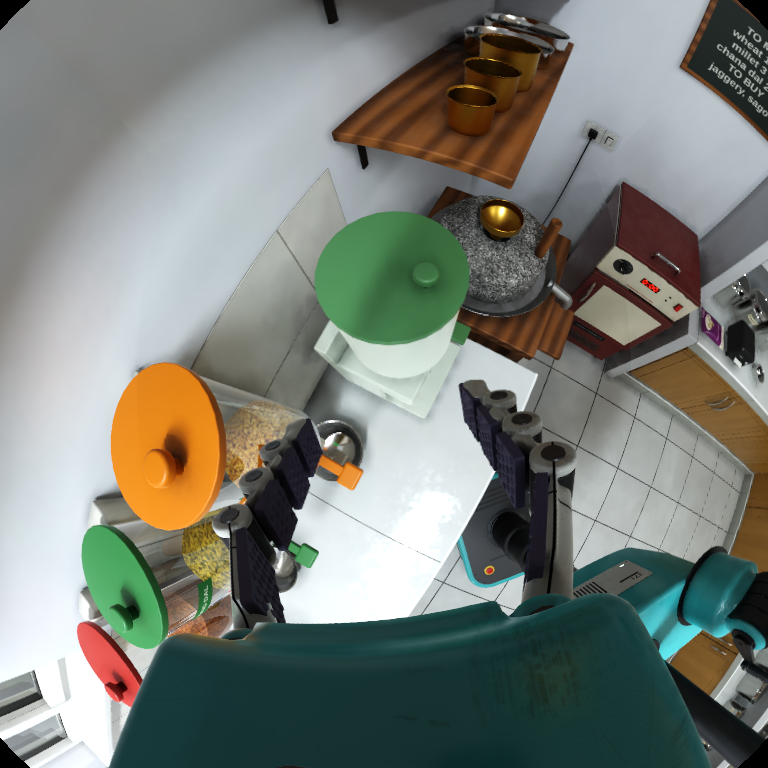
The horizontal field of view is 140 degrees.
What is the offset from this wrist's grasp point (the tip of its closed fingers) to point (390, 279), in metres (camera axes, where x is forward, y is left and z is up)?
(0.239, -0.006, 0.157)

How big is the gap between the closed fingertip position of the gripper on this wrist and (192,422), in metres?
0.181

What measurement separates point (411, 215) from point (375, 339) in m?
0.196

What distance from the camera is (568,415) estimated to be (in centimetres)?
155.4

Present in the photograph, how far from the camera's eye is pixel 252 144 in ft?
0.946

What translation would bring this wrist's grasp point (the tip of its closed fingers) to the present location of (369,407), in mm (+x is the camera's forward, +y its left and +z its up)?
(720, 42, -42)

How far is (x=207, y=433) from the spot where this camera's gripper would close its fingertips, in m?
0.165

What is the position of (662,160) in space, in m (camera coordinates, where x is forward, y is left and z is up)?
(0.665, -1.113, 0.893)

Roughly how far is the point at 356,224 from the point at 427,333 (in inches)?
7.69

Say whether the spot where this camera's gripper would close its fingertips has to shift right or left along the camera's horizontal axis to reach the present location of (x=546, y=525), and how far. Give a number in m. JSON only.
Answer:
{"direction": "right", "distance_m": 0.035}

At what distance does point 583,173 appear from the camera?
3.286 ft

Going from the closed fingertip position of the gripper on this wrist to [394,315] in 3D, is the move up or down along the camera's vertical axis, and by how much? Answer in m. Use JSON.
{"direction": "up", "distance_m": 0.107}

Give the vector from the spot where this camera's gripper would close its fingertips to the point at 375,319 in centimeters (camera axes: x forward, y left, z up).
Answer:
(23.0, 1.2, 10.2)

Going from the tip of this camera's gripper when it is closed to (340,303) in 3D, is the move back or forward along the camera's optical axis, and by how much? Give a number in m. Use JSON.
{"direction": "forward", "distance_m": 0.239}

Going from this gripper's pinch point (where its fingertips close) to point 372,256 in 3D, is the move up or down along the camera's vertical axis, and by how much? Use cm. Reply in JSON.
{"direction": "up", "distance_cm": 19.3}

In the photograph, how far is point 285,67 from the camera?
23.7 centimetres

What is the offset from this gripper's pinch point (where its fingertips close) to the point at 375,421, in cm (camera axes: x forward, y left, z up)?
(71.1, 2.5, -7.9)

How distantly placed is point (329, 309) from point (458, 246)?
7.54 inches

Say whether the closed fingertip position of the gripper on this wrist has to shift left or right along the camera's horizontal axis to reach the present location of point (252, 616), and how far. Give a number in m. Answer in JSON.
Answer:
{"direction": "left", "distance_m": 0.034}

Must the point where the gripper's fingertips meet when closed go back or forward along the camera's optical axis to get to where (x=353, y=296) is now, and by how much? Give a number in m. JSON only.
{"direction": "forward", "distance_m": 0.239}
